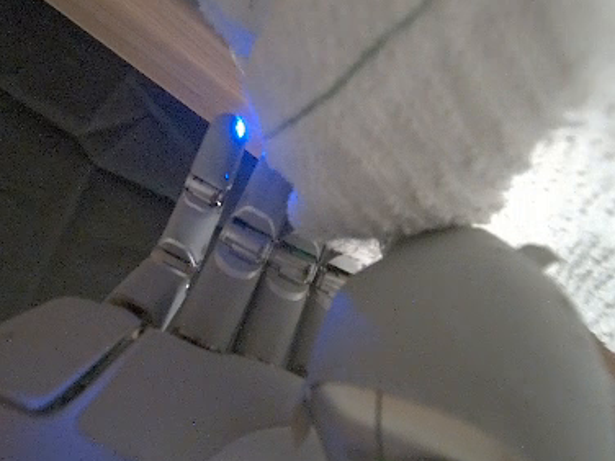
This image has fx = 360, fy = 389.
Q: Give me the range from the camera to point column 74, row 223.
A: 37.3 cm
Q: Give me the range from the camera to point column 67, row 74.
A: 37.3 cm
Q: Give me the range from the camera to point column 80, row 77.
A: 37.6 cm
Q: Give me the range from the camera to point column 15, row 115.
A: 36.2 cm
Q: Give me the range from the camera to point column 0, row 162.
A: 35.8 cm
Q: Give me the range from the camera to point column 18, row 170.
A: 36.1 cm
